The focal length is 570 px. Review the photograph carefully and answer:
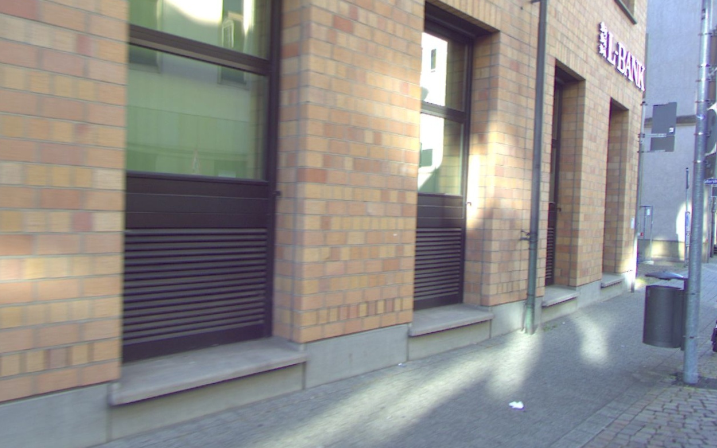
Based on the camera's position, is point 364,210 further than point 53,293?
Yes

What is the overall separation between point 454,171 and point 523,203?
98 centimetres

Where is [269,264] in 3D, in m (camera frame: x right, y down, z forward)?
(-0.75, 0.32, 4.77)

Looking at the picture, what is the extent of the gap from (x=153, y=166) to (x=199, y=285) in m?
0.93

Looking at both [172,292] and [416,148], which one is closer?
[172,292]

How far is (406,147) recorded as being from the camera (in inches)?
215

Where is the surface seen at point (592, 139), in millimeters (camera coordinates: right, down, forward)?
(3738, -1302, 9319)

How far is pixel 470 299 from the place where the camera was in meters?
7.01

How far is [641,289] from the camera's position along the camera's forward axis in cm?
1186

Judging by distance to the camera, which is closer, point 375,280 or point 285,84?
point 285,84

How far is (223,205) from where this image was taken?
4380 millimetres

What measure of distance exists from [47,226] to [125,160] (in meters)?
1.03

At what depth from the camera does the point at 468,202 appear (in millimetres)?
6924

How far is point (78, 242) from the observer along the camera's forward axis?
324cm

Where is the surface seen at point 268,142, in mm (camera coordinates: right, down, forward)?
(-744, -649, 4681)

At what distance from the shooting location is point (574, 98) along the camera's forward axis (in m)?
9.15

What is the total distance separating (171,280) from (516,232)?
455 centimetres

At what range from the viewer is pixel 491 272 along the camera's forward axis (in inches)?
269

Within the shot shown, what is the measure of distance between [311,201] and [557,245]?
19.4 feet

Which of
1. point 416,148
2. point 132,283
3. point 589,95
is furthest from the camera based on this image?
point 589,95

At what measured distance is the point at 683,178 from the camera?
867 inches

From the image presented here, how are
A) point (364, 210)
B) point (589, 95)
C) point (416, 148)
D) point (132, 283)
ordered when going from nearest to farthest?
point (132, 283), point (364, 210), point (416, 148), point (589, 95)

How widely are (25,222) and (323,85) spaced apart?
2497mm
